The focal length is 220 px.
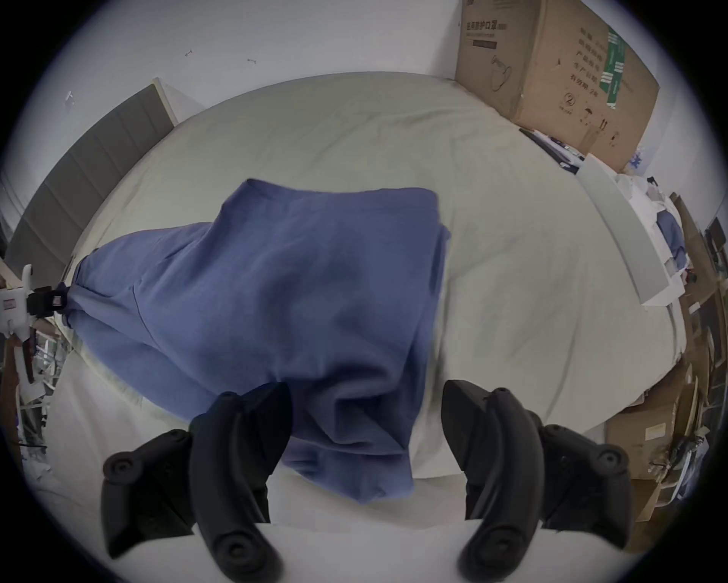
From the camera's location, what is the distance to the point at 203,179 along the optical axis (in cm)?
23.5

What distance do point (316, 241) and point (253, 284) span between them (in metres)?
0.047

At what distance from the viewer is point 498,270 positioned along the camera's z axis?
0.152 metres

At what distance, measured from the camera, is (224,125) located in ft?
1.195

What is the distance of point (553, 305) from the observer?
13.7cm

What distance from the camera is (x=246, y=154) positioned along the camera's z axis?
0.823 feet

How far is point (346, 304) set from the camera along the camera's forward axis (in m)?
0.115

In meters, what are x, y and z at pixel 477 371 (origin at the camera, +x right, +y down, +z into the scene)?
(0.074, 0.051, 0.121)

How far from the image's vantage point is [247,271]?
4.93 inches

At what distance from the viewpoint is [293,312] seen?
0.380 feet

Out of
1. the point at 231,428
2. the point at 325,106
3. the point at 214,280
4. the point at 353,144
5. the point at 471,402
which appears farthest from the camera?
the point at 325,106

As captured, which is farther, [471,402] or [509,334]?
[509,334]

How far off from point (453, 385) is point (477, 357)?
36 mm

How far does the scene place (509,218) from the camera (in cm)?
17.8

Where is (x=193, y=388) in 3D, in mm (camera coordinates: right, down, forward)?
(-113, 64, 104)

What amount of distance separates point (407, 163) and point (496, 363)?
218 millimetres

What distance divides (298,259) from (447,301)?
102mm

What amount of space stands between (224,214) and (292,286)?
0.280ft

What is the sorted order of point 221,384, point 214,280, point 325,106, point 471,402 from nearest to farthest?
point 471,402, point 221,384, point 214,280, point 325,106

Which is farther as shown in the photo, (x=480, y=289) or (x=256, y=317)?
(x=480, y=289)

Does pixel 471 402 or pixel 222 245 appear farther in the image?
pixel 222 245

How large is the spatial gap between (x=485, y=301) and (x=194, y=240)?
0.229 meters

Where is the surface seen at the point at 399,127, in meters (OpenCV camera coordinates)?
(0.053, -0.245, 0.259)
